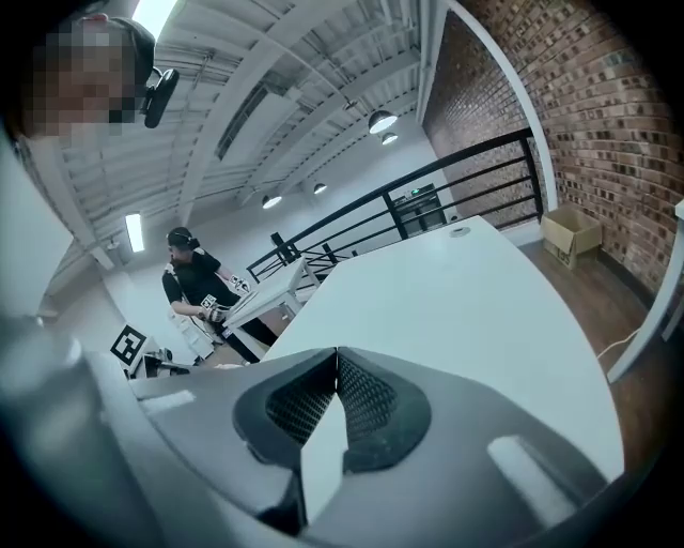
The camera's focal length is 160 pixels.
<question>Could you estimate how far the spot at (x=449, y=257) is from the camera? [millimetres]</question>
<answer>approximately 340 millimetres</answer>
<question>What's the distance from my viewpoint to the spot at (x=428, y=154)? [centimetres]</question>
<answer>approximately 446.9 centimetres</answer>
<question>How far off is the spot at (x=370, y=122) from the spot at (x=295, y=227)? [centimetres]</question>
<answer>approximately 439.0 centimetres</answer>
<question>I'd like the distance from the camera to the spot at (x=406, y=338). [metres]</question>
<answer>approximately 0.228 metres</answer>
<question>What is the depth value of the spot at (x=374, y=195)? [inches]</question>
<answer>approximately 56.1 inches</answer>
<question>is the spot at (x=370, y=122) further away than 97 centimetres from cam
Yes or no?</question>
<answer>yes</answer>
